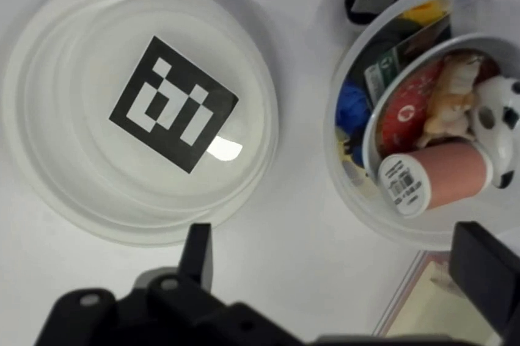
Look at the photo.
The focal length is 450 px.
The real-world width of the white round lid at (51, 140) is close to 0.147 m.
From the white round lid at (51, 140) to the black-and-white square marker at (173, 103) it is 0.074 m.
